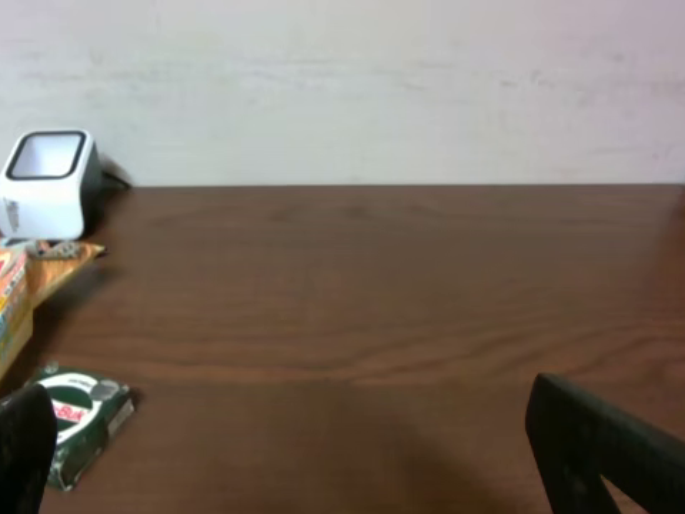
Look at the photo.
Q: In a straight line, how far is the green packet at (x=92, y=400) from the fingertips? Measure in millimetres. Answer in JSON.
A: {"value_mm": 220}
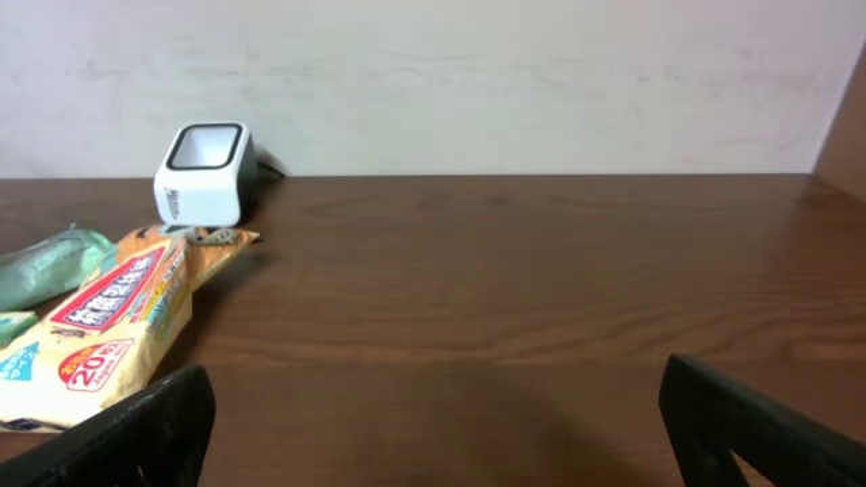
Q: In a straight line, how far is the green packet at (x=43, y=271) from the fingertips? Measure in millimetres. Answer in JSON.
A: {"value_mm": 428}
